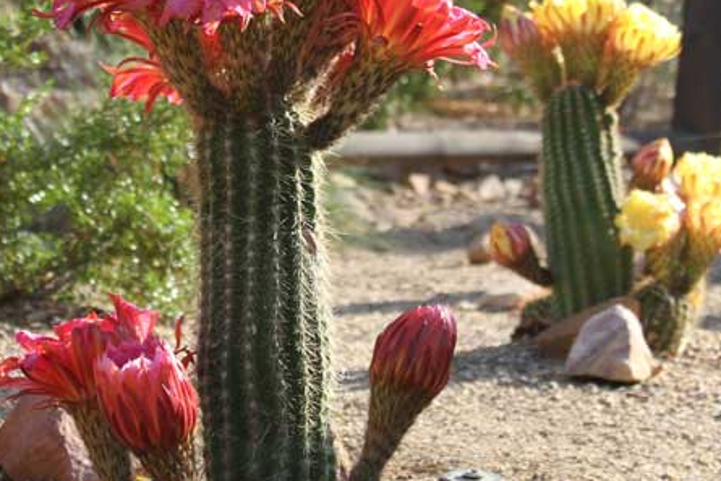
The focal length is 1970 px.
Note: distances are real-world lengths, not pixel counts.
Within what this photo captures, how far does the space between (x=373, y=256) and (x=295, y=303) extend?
3.25 metres

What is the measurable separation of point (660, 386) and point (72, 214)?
147 centimetres

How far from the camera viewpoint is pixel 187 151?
16.5 feet

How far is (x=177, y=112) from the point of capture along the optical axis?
16.7 ft

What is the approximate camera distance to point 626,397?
15.1 feet

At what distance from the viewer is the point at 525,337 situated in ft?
16.6

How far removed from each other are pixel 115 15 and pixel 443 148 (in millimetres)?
4192

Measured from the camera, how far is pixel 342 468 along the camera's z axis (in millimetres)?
3050

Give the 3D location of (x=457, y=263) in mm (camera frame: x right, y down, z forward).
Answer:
(298, 69, 6103)

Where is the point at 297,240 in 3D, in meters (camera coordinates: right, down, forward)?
(-0.09, 0.00, 2.83)

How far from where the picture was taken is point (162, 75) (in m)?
2.91

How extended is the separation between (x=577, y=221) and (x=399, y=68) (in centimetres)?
214

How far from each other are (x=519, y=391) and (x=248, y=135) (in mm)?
1969

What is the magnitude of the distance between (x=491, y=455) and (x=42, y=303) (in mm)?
1412

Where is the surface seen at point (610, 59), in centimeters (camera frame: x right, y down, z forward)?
(60, -44, 480)

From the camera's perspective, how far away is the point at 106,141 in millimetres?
4936

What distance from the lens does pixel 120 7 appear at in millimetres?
2676

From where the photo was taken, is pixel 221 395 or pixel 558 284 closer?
pixel 221 395

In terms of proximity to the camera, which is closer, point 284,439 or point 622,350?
point 284,439

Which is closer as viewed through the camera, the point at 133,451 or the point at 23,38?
the point at 133,451

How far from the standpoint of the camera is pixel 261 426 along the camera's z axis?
2.84 m
